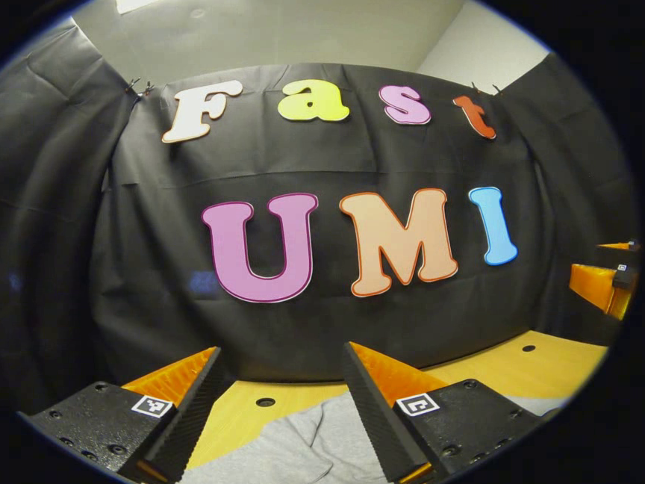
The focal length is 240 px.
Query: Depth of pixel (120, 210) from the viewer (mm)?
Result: Depth: 530 mm.
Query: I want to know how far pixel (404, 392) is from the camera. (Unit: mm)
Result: The camera is 82 mm from pixel (404, 392).
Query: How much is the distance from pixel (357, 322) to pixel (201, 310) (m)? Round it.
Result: Around 0.43 m, point to point.
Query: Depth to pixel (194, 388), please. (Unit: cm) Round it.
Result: About 8 cm from the camera.
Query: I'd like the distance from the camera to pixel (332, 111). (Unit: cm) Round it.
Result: It's 69 cm away.
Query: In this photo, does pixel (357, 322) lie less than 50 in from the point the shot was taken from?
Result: Yes.
